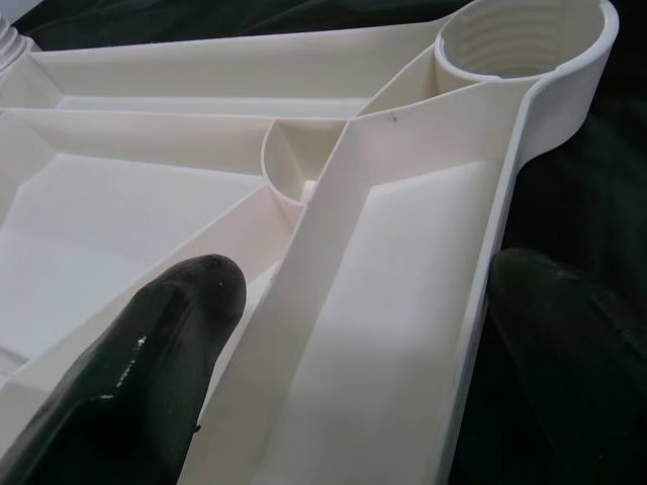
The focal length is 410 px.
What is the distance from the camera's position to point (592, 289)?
71mm

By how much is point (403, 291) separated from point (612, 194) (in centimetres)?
8.0

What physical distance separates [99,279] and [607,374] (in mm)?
199

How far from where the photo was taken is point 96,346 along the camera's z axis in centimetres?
6.3

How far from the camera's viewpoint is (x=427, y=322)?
13.1 centimetres

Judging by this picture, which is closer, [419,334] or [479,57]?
[419,334]

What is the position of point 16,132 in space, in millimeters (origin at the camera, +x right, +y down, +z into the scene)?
(-201, -70, 264)

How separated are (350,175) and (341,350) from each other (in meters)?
0.067

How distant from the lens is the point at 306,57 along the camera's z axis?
215mm

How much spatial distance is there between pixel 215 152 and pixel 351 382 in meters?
0.133

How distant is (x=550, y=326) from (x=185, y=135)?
0.625 feet

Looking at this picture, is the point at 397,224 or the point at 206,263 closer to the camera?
the point at 206,263

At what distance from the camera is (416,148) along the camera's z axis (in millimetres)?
162

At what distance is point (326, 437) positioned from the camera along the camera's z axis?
0.121 metres

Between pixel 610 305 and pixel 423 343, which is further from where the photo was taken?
pixel 423 343

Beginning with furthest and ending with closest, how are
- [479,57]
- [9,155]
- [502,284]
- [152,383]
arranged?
[9,155] → [479,57] → [502,284] → [152,383]

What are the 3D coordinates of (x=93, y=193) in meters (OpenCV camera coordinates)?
(-0.136, -0.028, 0.238)

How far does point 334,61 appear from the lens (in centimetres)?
21.0

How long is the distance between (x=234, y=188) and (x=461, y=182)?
10.5 cm

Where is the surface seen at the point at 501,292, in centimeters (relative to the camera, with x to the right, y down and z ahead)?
(3.9, 1.2, 9.2)

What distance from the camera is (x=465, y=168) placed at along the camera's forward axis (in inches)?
6.26

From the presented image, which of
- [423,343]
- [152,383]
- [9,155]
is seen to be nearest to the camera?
[152,383]

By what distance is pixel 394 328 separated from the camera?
0.442 ft
